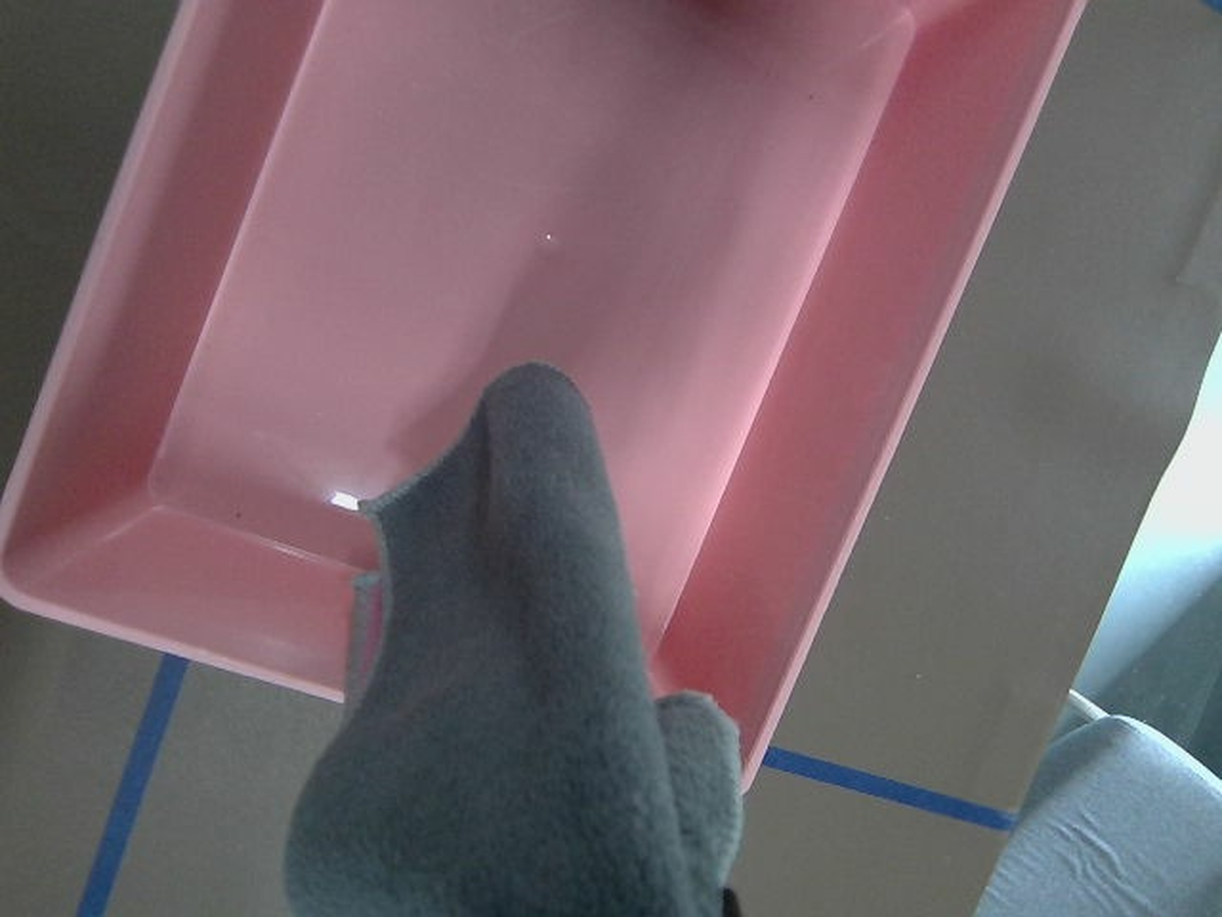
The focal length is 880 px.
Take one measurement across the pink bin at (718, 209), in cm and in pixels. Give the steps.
Physical size ≈ 24.0 cm
Edges: (128, 151), (900, 430)
Size in the image = √((900 - 128)² + (430 - 151)²) = 821 px
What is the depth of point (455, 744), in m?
0.152
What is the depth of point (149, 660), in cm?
35.1
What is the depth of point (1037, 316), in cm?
40.1
